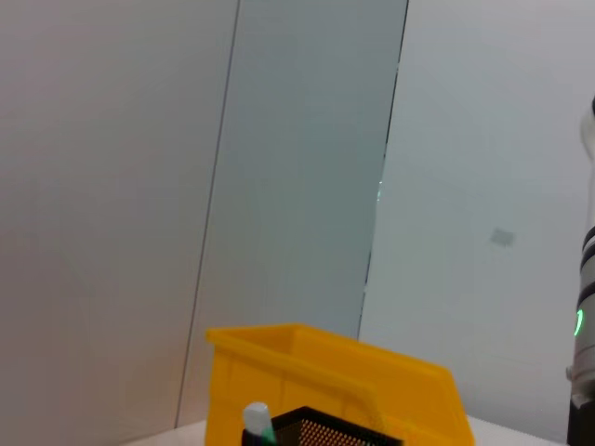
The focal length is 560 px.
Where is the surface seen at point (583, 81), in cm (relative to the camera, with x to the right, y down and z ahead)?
(42.6, -21.2, 83.6)

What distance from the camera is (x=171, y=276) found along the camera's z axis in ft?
1.86

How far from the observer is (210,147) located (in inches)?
23.21

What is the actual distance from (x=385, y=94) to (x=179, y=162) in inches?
18.57

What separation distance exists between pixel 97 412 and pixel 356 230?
0.50 m

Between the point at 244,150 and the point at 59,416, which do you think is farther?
the point at 244,150

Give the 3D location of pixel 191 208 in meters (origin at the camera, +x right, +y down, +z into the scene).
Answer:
(-0.102, -0.017, 0.578)

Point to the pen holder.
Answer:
[344,433]

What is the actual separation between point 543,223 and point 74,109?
67.7cm

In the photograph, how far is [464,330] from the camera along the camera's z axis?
0.88 m

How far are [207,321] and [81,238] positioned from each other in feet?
0.63

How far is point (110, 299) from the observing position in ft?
1.66

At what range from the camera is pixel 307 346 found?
0.61 metres

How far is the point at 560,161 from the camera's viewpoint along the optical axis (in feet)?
2.76

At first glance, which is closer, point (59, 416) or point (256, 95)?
point (59, 416)

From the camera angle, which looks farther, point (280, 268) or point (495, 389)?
point (495, 389)

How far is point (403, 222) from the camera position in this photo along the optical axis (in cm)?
93.0

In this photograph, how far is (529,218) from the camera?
2.802ft

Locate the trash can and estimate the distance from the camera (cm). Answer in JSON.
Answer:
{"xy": [325, 380], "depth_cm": 44.8}
